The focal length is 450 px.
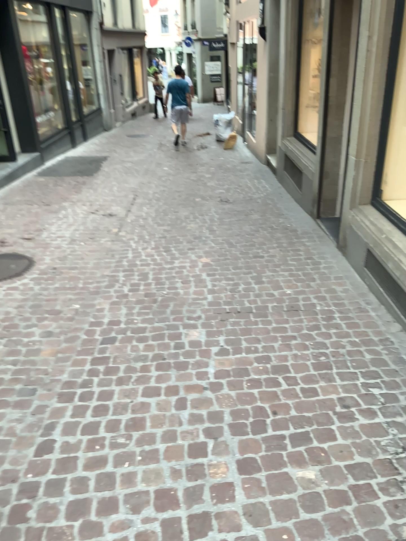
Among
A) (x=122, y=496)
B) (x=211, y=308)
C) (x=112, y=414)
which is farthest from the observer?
(x=211, y=308)

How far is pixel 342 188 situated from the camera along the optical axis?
4.40 metres

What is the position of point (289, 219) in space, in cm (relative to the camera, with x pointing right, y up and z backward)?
(96, 49, -497)

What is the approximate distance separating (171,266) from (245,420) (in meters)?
2.02

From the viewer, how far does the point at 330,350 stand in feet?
8.66

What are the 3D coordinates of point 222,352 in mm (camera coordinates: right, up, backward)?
(118, -523, -2691)

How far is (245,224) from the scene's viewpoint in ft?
16.2

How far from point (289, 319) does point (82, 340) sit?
53.5 inches

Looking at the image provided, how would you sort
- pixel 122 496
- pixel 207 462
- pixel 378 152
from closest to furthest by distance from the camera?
pixel 122 496, pixel 207 462, pixel 378 152

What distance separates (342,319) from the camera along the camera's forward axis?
9.71 ft

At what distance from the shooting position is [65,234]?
4891 mm

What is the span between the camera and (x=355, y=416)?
2113 mm

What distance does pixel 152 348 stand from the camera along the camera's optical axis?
2.78 m

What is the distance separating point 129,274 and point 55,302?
671mm

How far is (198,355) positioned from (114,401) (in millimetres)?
581

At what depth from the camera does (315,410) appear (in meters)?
2.18

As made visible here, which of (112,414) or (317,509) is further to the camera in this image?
(112,414)

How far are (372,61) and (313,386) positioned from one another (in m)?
2.35

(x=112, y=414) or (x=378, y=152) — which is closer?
(x=112, y=414)

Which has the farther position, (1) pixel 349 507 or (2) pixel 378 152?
(2) pixel 378 152

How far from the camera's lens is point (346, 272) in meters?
3.63

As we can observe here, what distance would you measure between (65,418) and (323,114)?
3.71m

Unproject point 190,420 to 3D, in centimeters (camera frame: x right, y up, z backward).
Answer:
(-6, -75, -217)
